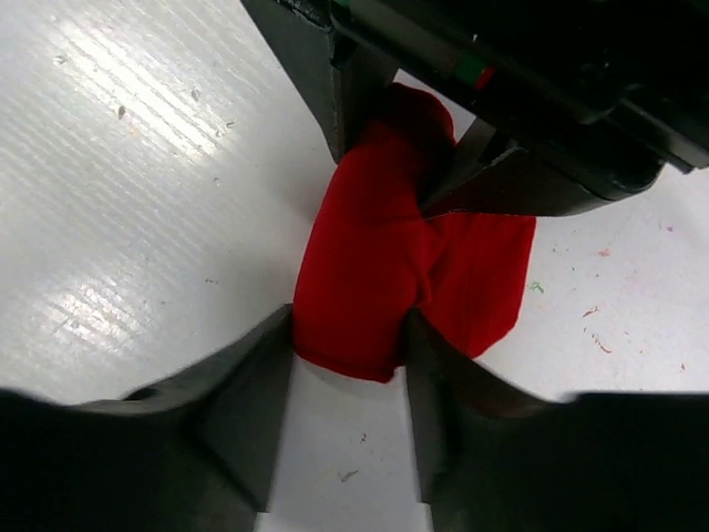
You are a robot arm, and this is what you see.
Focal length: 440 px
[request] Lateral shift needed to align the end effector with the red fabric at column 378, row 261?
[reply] 10mm to the right.
